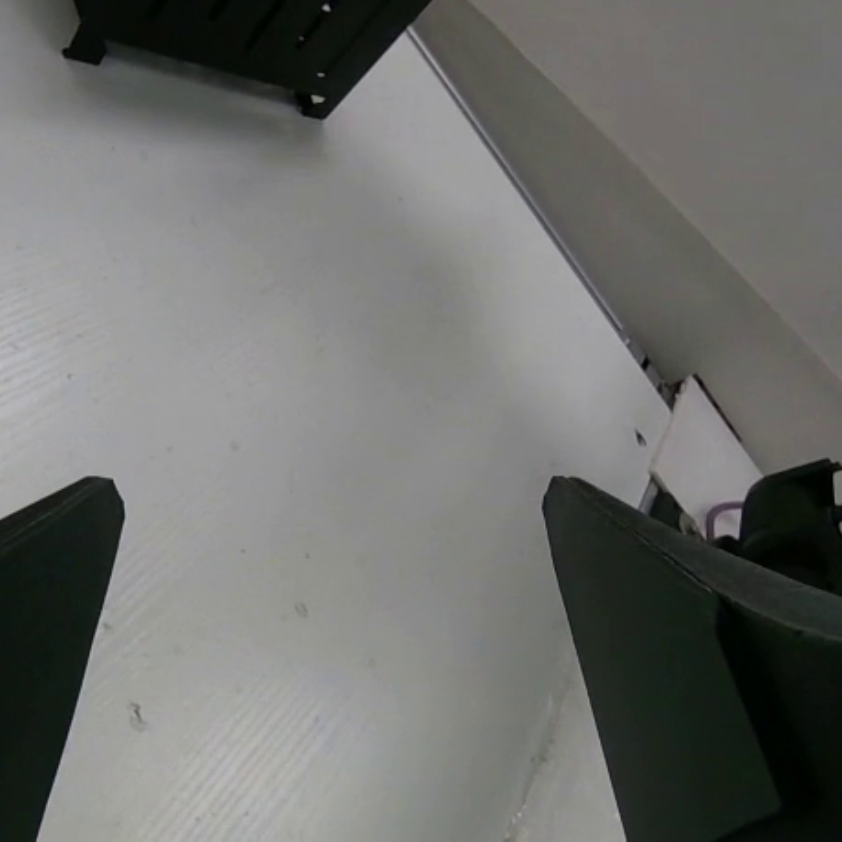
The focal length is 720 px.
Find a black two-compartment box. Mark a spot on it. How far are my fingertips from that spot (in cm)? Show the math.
Where the fingertips would meet: at (330, 491), depth ≈ 14.9 cm
Black two-compartment box: at (302, 28), depth ≈ 41.8 cm
Ahead = object depth - fingertip depth = 41.8 - 14.9 = 26.9 cm
Right of the fingertips ≈ -2.7 cm
Down from the fingertips ≈ -24.2 cm
Distance = √(ahead² + right² + down²) = √(26.9² + (-2.7)² + (-24.2)²) = 36.3 cm
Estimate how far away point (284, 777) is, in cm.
29.6
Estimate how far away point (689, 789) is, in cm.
8.8
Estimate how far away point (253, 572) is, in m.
0.33
